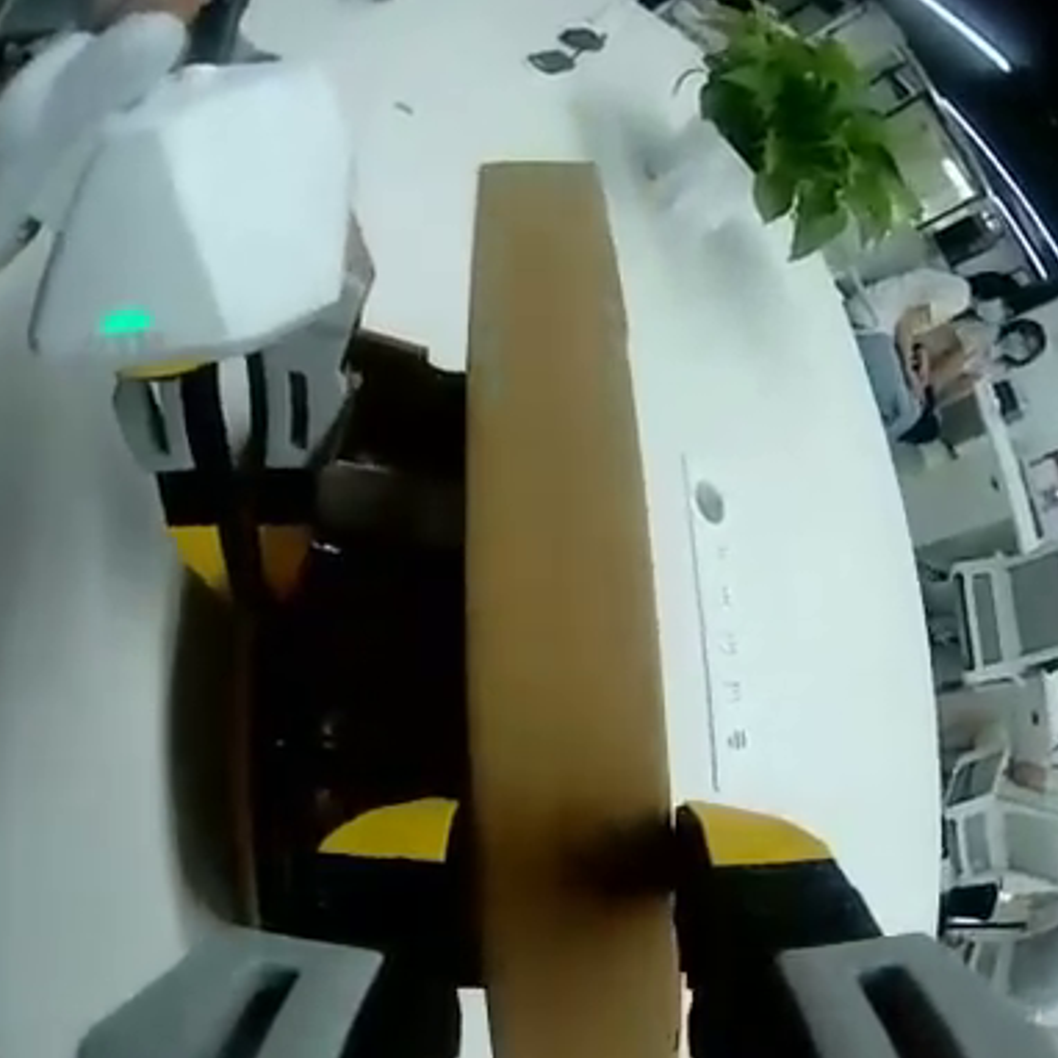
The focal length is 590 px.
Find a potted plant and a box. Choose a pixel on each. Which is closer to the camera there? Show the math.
Potted plant: pixel (782, 95), depth ≈ 45.9 cm
Box: pixel (560, 619), depth ≈ 12.0 cm
Depths: 12.0 < 45.9
Closer to the camera: box
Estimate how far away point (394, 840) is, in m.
0.090
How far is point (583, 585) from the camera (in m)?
0.123
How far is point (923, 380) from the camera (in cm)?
214.7
